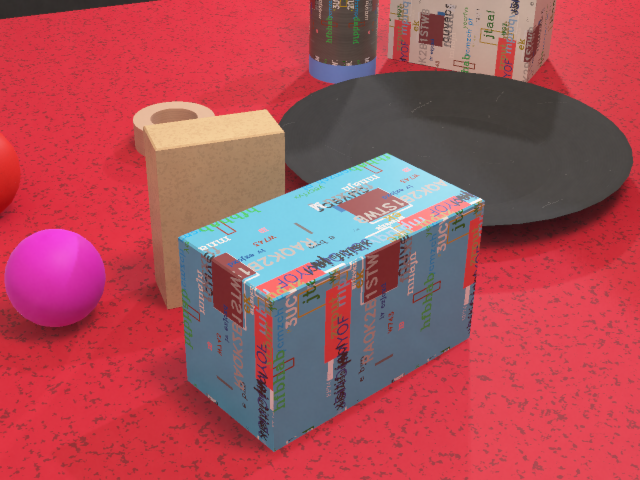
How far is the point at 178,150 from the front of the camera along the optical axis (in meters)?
0.49

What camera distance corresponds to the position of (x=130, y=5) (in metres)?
0.95

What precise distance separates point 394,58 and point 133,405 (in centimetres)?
45.9

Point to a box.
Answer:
(328,294)

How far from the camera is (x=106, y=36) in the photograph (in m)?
0.88

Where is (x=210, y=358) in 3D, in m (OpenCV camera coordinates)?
(-0.049, 0.053, 0.457)

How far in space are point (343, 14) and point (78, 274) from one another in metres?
0.36

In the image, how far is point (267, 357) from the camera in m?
0.42

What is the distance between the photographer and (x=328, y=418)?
0.46m

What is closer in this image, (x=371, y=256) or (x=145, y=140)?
(x=371, y=256)

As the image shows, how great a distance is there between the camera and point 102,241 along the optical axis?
0.59 m

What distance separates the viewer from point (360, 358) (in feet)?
1.50

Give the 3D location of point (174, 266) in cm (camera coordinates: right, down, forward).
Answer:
(-7.4, 1.3, 52.0)

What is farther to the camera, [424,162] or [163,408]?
[424,162]

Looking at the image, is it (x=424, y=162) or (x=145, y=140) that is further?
(x=424, y=162)

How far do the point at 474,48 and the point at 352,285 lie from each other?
42.3cm

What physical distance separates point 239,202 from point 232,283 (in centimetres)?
10.2

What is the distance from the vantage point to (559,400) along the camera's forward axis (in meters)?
0.47
